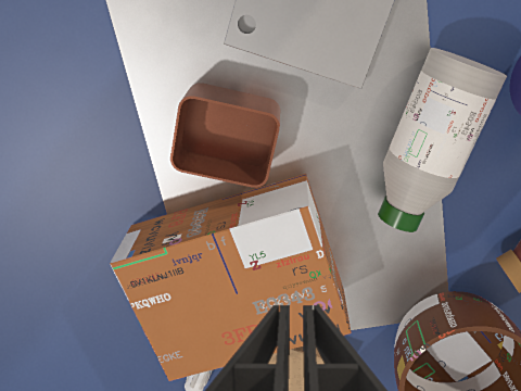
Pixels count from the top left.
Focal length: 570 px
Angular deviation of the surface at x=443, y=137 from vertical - 82 deg
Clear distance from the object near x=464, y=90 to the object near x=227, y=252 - 4.1 centimeters
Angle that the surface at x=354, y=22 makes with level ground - 0 deg
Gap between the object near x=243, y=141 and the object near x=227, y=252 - 1.4 centimeters
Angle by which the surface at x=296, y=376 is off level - 0 deg
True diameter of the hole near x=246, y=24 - 1.2 centimeters
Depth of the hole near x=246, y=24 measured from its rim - 0.7 centimeters
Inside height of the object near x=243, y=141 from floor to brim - 3.7 centimeters
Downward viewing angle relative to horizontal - 67 deg
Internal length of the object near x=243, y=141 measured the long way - 6.2 centimeters
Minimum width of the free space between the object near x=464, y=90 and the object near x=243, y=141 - 7.5 centimeters
